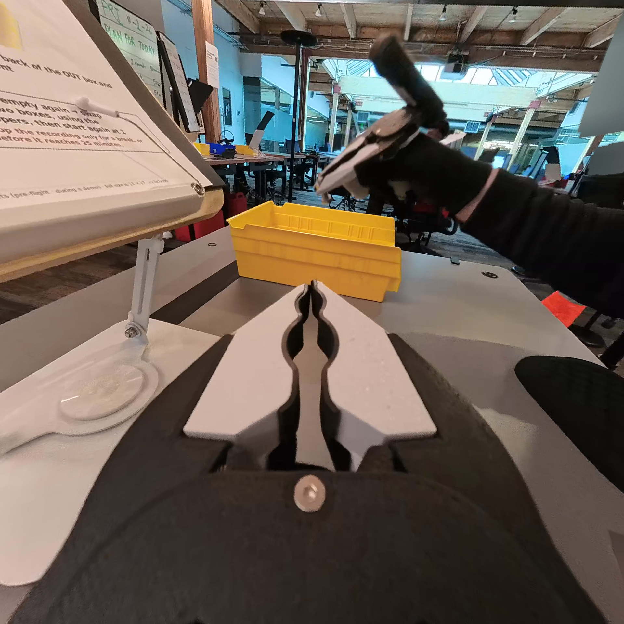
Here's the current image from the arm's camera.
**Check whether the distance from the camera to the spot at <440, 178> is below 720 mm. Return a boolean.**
True

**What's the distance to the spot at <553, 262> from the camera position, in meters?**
0.334 m.

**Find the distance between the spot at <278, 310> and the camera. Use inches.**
4.2 in.

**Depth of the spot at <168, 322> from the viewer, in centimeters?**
35.2 cm.

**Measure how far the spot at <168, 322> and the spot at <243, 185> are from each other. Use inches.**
143.8 in.

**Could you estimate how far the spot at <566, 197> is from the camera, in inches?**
12.5 in.

